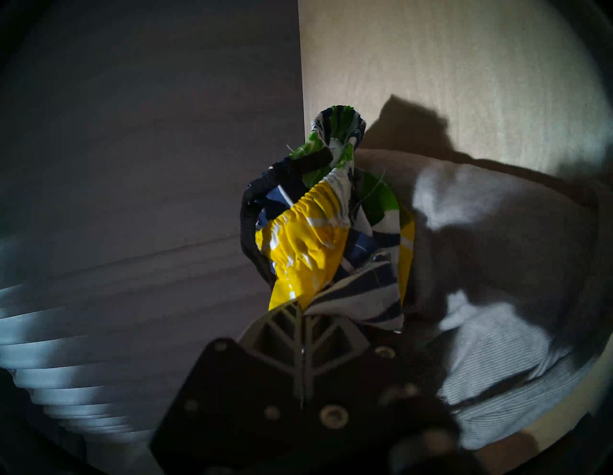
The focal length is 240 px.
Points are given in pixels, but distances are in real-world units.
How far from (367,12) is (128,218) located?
36.72 inches

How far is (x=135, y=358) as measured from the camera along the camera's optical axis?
1081mm

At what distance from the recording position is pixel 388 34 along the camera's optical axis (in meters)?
0.158

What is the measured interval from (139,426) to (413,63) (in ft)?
7.969

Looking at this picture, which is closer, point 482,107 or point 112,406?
point 482,107

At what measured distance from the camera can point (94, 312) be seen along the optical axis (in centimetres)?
89.0

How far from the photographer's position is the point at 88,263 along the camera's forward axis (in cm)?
79.5

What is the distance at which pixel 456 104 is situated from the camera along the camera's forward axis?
13.0 centimetres

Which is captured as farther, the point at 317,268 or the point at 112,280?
the point at 112,280

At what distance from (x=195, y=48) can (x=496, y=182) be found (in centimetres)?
84.0

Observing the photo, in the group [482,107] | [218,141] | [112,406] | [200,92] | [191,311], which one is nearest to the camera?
[482,107]

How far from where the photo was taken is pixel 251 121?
2.537 feet

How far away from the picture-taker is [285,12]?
623 millimetres

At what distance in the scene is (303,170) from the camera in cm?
13.2

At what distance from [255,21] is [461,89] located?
2.594 ft

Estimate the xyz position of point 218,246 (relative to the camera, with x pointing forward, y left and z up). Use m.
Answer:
(0.956, 0.354, -0.046)

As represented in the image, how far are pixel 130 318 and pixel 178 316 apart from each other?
0.221m

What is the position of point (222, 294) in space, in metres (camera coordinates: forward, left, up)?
(1.068, 0.378, -0.272)

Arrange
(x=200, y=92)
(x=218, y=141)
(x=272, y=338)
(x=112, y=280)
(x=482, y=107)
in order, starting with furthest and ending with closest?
(x=112, y=280) → (x=218, y=141) → (x=200, y=92) → (x=482, y=107) → (x=272, y=338)

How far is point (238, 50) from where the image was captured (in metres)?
0.647

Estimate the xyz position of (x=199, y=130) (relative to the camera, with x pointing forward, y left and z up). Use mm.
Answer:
(732, 341, 347)

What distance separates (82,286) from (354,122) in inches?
47.49
